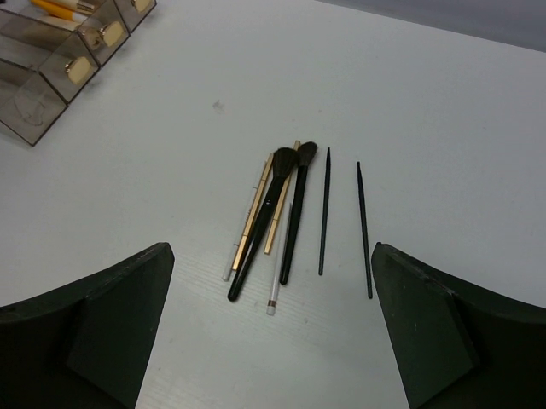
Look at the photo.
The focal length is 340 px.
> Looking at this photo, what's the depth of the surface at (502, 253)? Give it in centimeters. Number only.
35.3
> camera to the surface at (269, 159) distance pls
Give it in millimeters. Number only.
416
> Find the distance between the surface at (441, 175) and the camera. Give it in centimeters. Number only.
39.6
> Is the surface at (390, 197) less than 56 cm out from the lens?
Yes.
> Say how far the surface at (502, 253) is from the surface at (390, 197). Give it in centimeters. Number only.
12.8
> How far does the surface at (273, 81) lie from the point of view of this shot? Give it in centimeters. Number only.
47.5
